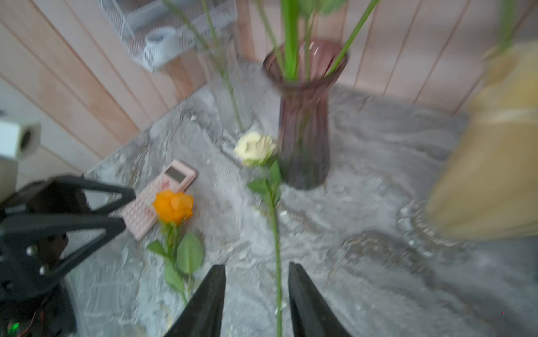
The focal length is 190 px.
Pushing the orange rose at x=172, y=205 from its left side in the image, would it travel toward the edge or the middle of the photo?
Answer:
The middle
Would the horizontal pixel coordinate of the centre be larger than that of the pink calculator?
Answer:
Yes
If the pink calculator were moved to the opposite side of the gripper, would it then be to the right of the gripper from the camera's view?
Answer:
Yes
